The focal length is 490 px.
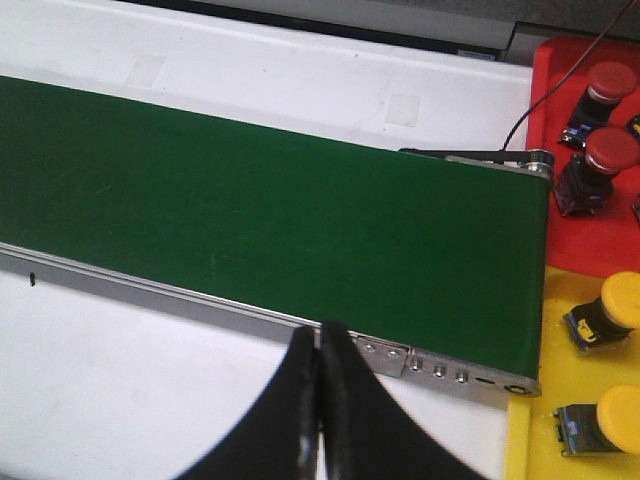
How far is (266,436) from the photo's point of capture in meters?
0.070

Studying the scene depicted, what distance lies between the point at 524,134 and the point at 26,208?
1.409 feet

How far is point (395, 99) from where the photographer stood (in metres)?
0.501

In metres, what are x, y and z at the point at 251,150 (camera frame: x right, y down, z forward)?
(-0.051, -0.061, 0.387)

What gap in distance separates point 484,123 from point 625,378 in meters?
0.251

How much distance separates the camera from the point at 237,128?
0.398 m

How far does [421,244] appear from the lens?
0.343 m

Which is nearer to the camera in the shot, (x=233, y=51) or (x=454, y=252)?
(x=454, y=252)

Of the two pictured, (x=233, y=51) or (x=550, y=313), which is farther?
(x=233, y=51)

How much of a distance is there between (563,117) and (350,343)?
460 millimetres

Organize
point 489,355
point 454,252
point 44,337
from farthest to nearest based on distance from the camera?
point 44,337 > point 454,252 > point 489,355

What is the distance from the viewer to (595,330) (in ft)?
1.104

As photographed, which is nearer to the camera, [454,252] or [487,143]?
[454,252]

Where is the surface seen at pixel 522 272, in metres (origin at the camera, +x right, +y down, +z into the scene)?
(0.137, 0.029, 0.329)

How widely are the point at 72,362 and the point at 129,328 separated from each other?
0.155 feet

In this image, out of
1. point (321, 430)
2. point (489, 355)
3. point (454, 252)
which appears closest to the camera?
point (321, 430)

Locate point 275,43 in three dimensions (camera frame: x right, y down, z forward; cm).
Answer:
(-4.6, -20.5, 54.8)

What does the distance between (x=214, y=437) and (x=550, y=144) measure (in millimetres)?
384

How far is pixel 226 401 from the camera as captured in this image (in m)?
0.365

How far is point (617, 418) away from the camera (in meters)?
0.275

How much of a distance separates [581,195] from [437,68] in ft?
0.671

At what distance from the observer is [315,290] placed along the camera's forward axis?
329 millimetres

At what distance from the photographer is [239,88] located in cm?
51.9
